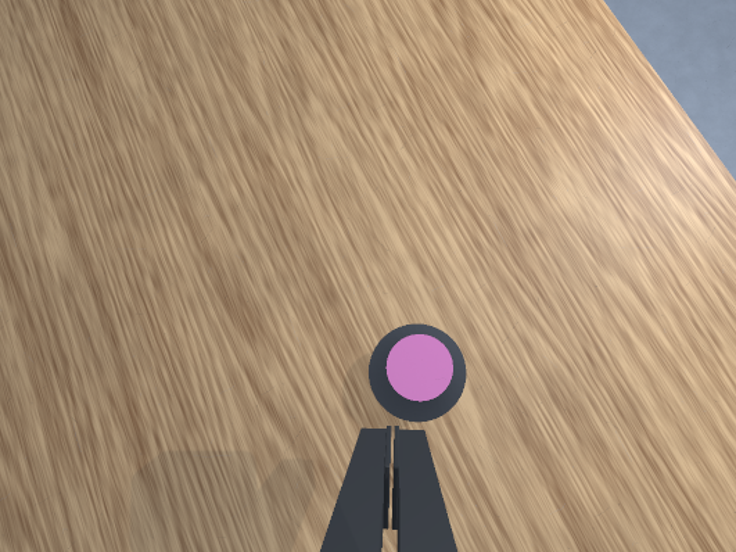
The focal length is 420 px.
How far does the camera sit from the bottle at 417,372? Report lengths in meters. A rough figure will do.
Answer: About 0.18 meters.
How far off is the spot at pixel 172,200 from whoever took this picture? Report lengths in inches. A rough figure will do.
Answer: The depth is 13 inches.
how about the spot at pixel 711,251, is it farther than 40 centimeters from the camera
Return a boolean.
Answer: false
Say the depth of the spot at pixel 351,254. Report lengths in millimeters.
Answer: I'd say 315 millimeters.
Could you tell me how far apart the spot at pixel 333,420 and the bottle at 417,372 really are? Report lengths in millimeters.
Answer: Around 122 millimeters.
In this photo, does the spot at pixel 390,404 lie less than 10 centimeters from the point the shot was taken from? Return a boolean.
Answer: false
